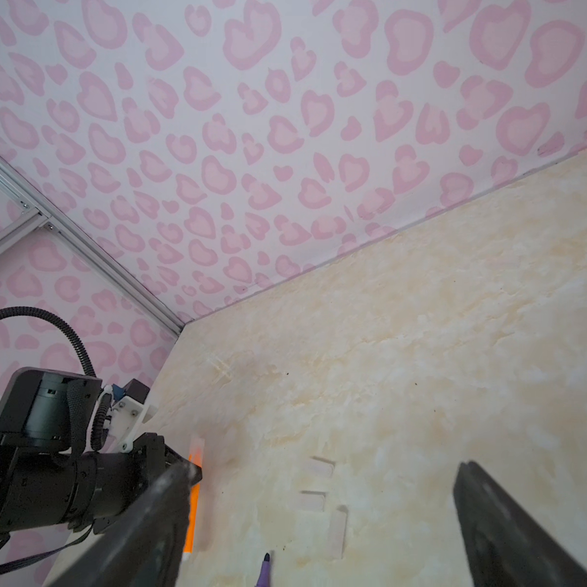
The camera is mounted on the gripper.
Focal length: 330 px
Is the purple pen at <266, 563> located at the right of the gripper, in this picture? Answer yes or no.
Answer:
no
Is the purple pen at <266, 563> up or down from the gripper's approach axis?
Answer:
It's down.
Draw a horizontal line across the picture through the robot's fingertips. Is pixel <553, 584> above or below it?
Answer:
Pixel <553, 584> appears below the robot's fingertips in the picture.
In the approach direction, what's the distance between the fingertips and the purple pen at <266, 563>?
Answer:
Estimated 4.8 inches.
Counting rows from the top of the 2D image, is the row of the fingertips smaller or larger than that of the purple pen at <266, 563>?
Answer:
The row number is smaller for the fingertips.
